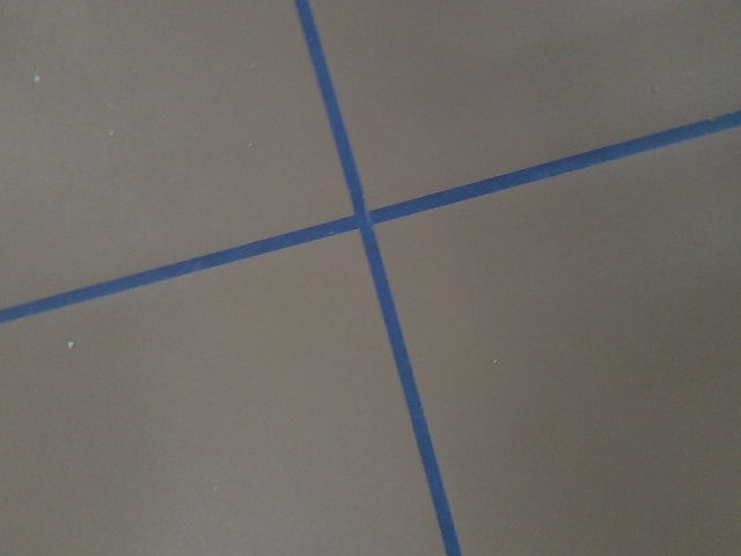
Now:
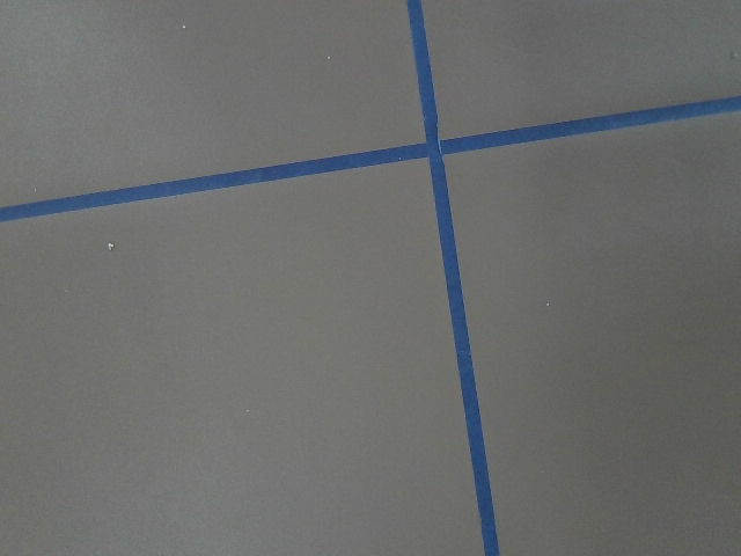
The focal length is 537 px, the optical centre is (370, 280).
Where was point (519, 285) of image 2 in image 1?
[462, 345]
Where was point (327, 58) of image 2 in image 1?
[251, 143]
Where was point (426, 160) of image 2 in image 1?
[357, 231]
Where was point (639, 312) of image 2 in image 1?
[586, 360]
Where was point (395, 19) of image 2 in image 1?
[312, 97]
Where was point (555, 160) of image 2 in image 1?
[483, 217]
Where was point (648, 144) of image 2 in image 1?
[576, 190]
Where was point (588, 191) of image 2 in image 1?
[521, 245]
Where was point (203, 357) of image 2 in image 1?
[167, 443]
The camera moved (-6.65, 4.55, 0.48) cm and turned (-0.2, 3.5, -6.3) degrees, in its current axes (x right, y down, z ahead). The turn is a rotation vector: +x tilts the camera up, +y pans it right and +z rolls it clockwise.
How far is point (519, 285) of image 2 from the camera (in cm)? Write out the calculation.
Same point in image 1: (462, 345)
Lens distortion: small
Without the rotation = (462, 345) rotated by (0.2, -3.5, 6.3) degrees = (421, 350)
Shift in x = 421 − 519 = -98 px
Pixels from centre = 421 − 370 = 51 px
Depth = (focal length × move right − pixels from centre × move ahead) / shift = (537 × (-6.65) − 51 × 0.48) / (-98) = (-3571.05 − 24.48) / (-98) = -3595.53 / (-98) = 36.7 cm
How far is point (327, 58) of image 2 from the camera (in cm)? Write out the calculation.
Same point in image 1: (251, 143)
Lens distortion: small
Without the rotation = (251, 143) rotated by (0.2, -3.5, 6.3) degrees = (232, 125)
Shift in x = 232 − 327 = -95 px
Pixels from centre = 232 − 370 = -138 px
Depth = (focal length × move right − pixels from centre × move ahead) / shift = (537 × (-6.65) − (-138) × 0.48) / (-95) = (-3571.05 − (-66.24)) / (-95) = -3504.81 / (-95) = 36.9 cm
